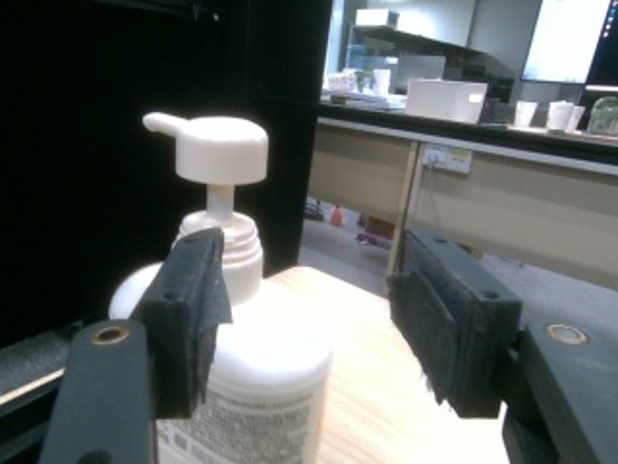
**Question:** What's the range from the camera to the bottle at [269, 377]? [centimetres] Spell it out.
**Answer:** Fourteen centimetres.

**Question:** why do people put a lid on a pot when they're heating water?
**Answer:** it keeps the heat in so the water boils faster.

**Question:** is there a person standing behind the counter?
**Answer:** no, nobody's there

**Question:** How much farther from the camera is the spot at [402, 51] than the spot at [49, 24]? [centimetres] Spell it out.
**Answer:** Four hundred twenty-four centimetres.

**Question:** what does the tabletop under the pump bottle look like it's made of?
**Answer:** light wood

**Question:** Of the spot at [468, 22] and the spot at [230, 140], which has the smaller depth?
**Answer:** The spot at [230, 140].

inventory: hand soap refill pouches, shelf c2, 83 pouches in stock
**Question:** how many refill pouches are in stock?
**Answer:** 83 pouches

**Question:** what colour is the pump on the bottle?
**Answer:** white

